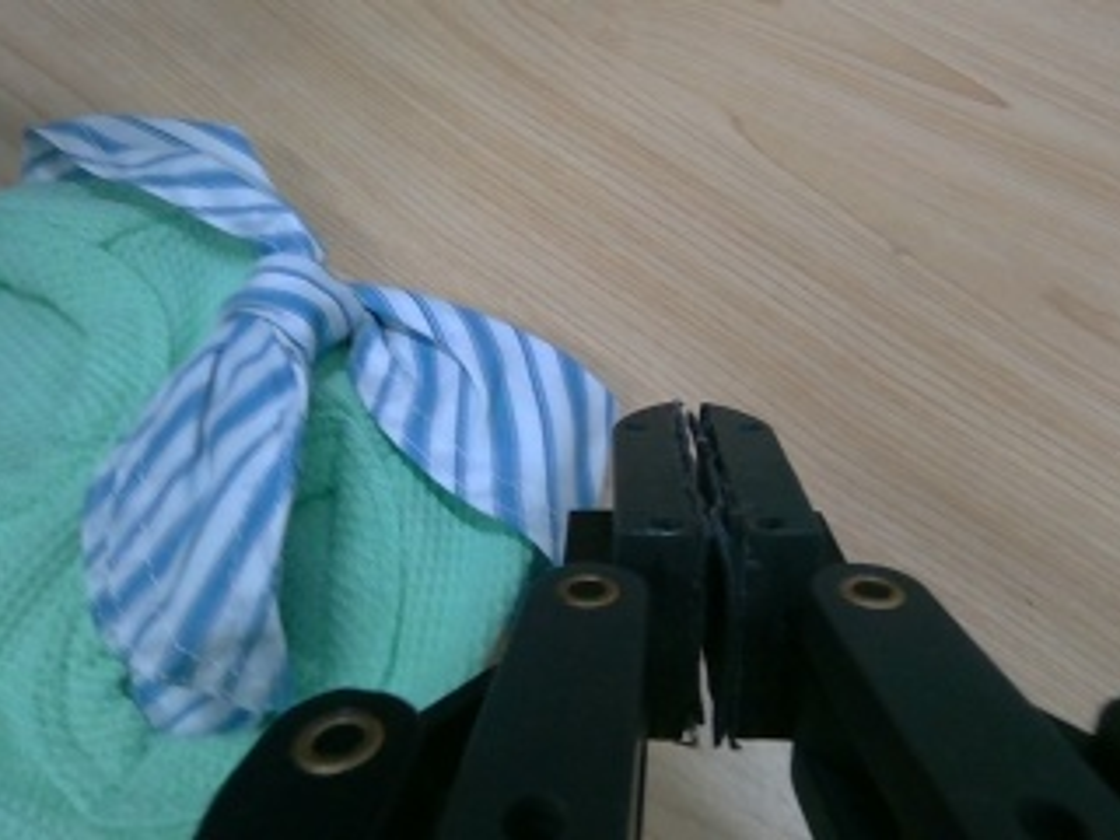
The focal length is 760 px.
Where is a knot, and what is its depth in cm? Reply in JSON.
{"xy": [292, 295], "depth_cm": 14.1}
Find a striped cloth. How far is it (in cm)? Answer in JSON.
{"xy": [495, 411], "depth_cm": 14.1}
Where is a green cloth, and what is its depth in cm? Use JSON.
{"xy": [57, 288], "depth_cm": 15.5}
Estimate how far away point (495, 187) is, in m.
0.19
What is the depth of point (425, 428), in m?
0.14
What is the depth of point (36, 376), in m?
0.15
